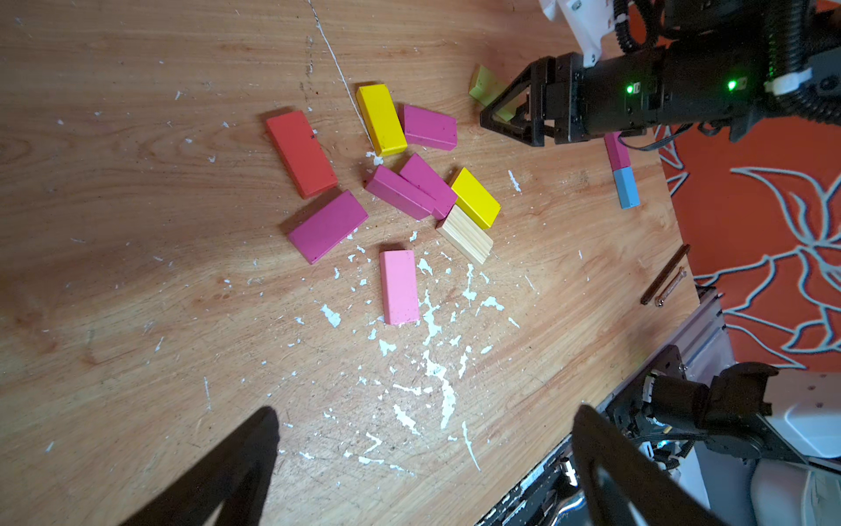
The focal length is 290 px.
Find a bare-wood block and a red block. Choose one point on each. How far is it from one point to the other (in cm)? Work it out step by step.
Bare-wood block: at (464, 233), depth ≈ 29.5 cm
Red block: at (301, 154), depth ≈ 23.2 cm
Difference in the image plane ≈ 14.7 cm
Depth difference = 29.5 - 23.2 = 6.3 cm
Straight-line distance = √(difference in the image plane² + depth difference²) = √(14.7² + 6.3²) = 16.0 cm
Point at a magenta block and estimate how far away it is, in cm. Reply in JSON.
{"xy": [429, 127], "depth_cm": 29.0}
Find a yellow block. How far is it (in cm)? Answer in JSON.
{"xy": [382, 119], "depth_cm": 26.8}
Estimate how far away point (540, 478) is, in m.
0.33
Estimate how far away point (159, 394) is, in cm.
18.9
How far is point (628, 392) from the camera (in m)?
0.41
